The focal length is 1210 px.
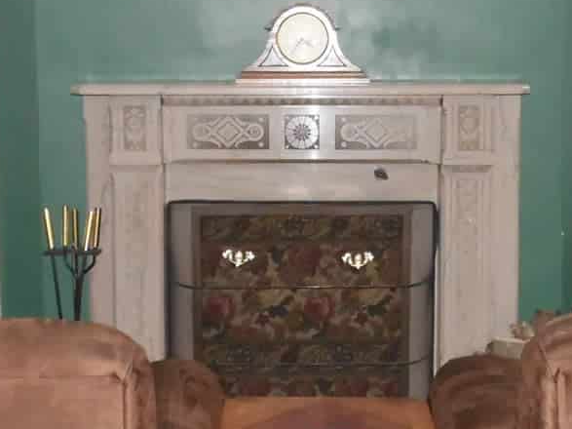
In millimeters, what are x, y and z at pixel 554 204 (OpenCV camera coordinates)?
(1068, -41, 4761)

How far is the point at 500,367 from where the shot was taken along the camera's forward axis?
2520mm

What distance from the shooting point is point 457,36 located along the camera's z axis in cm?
468

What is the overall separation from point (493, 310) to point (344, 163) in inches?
30.9

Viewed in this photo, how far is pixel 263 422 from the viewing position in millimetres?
2360

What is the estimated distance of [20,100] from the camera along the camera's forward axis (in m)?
4.65

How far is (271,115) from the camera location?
437 centimetres

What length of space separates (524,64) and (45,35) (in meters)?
1.88

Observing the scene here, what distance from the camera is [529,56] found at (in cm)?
469

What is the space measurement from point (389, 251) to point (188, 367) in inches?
76.7

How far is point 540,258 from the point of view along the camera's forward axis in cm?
479

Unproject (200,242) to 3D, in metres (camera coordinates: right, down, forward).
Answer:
(-0.31, 0.10, 4.41)

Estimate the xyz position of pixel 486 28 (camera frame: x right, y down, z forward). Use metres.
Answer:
(0.79, -0.73, 4.68)

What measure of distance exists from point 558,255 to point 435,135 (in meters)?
0.81

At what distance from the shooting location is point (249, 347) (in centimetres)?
443

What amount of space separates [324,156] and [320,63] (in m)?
0.36

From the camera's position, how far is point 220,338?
174 inches

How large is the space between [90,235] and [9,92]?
2.27ft
